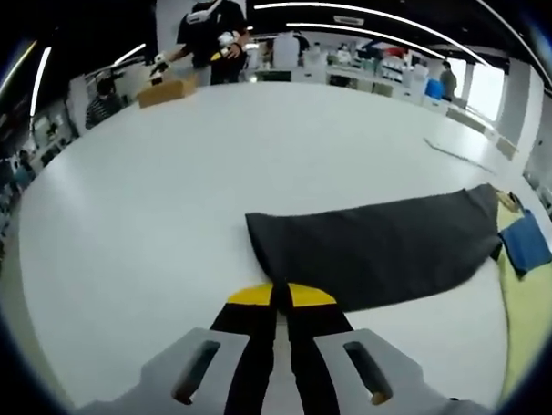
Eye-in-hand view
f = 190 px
[request] Is the spot at pixel <307, 150> more in the foreground than the spot at pixel <240, 275>? True or false?
[reply] False
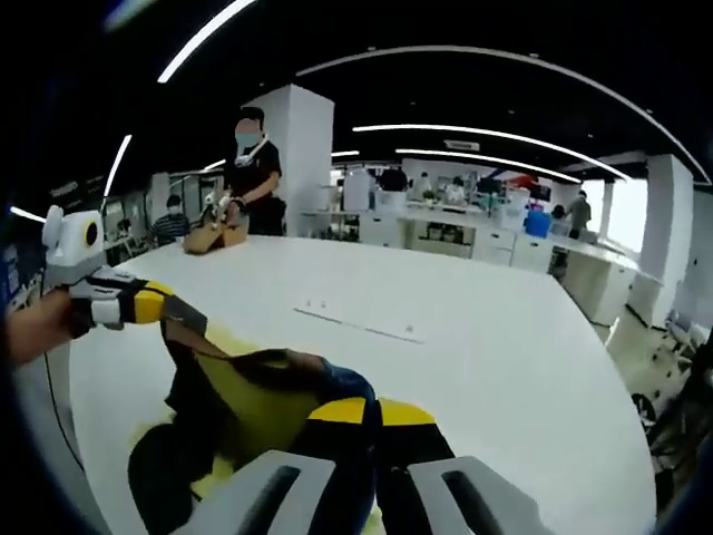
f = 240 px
[request] Is the spot at pixel <413, 167> more in the foreground than the spot at pixel <509, 174>? True or false?
[reply] False
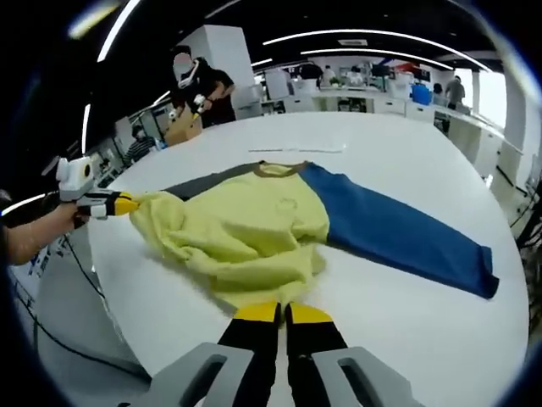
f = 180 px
[request] Is the spot at pixel <342, 266> more in the foreground than the spot at pixel <262, 100>? True or false?
[reply] True
